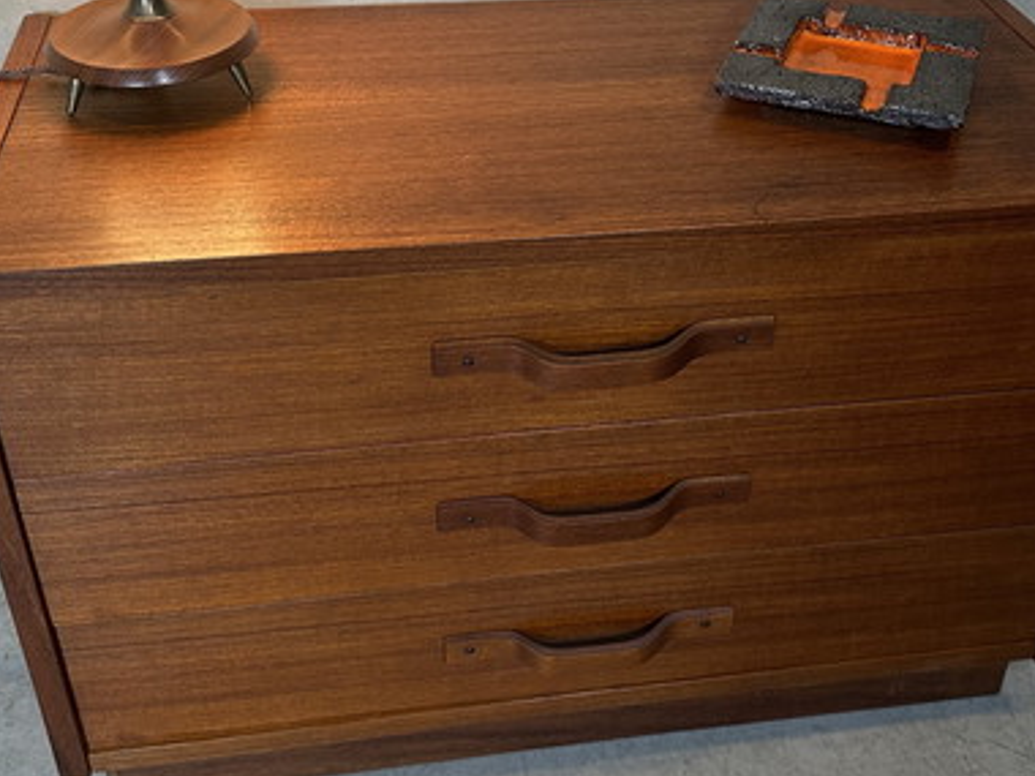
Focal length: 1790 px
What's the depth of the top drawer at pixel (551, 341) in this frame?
1.19 m
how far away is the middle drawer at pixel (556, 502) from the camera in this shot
1.27 m
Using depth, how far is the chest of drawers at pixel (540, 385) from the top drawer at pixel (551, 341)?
0.04 m
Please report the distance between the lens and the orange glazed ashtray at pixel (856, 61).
1.32 m
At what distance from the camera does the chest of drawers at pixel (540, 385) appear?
1.20 m
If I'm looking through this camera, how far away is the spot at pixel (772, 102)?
1.27 m
